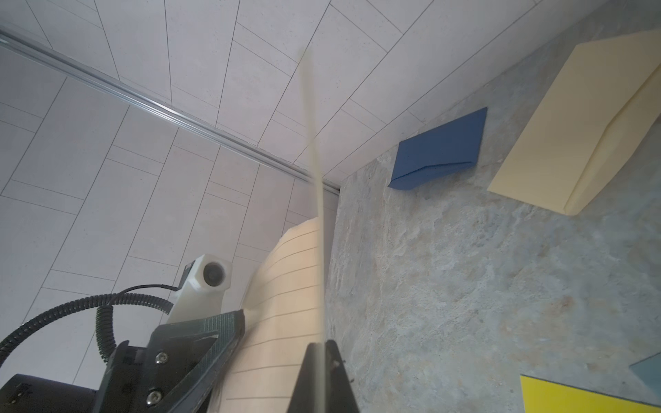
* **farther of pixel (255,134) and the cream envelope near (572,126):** pixel (255,134)
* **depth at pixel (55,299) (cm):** 52
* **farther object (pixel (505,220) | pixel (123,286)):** pixel (123,286)
